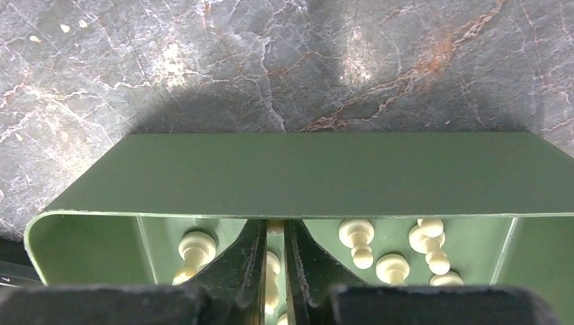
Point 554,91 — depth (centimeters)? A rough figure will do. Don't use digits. Fourteen centimetres.
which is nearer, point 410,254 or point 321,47 Point 321,47.
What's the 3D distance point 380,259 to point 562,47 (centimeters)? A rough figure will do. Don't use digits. Eleven centimetres.
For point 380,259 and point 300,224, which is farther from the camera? Point 380,259.
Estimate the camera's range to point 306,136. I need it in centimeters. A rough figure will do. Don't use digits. Fourteen centimetres.
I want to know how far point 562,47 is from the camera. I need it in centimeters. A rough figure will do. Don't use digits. Thirteen centimetres.
